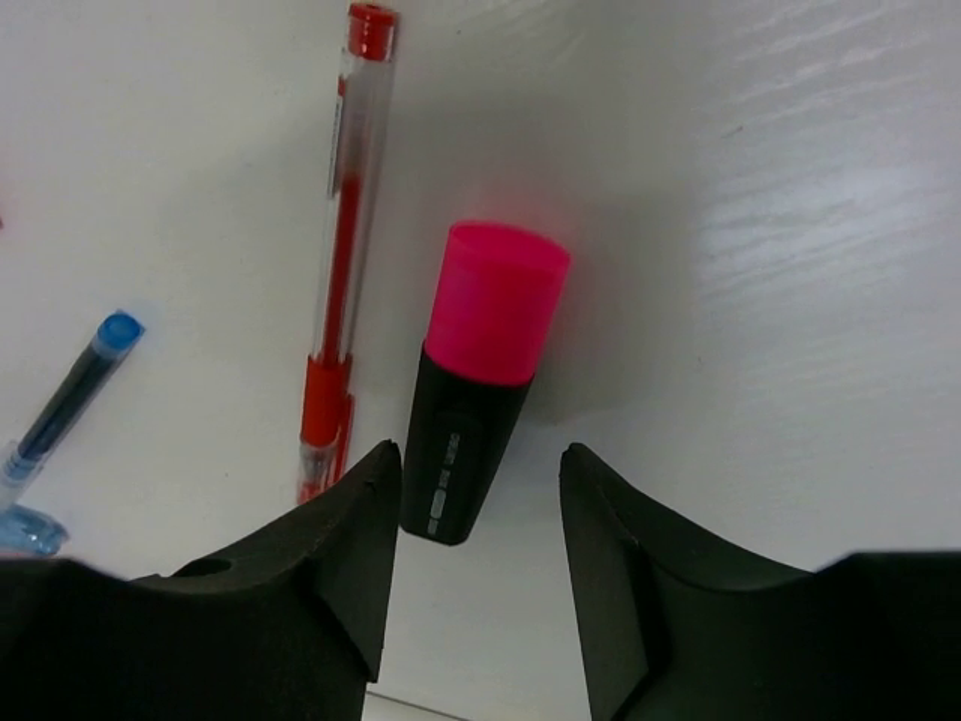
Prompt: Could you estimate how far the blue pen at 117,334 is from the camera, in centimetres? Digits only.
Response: 16.8

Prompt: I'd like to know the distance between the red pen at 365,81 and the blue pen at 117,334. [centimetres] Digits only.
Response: 10.8

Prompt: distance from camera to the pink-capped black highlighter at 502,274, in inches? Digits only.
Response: 4.7

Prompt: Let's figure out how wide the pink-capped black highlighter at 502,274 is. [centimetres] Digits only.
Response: 2.5

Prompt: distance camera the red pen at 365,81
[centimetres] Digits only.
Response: 11.7

